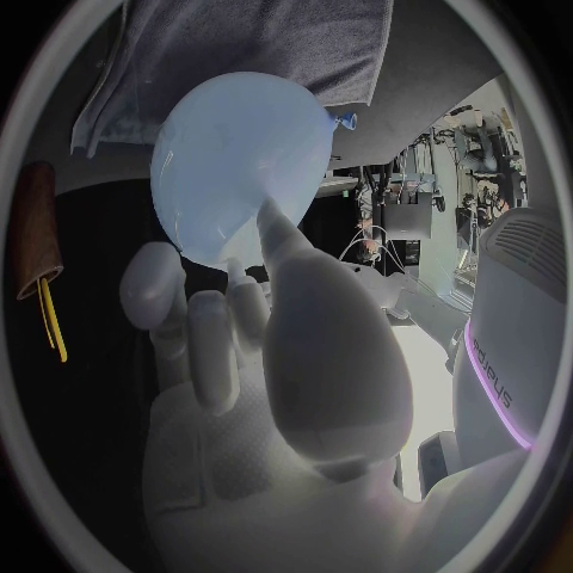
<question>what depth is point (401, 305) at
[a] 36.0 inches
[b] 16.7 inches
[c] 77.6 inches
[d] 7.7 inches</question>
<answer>[b] 16.7 inches</answer>
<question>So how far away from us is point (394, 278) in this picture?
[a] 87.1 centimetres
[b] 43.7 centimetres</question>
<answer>[b] 43.7 centimetres</answer>
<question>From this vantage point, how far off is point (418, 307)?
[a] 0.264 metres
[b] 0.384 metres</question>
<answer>[b] 0.384 metres</answer>
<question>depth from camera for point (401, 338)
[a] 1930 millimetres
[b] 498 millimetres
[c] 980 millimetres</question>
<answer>[a] 1930 millimetres</answer>
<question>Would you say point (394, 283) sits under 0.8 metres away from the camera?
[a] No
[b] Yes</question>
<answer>[b] Yes</answer>
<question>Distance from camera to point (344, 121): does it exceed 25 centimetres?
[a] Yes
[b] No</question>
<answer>[b] No</answer>
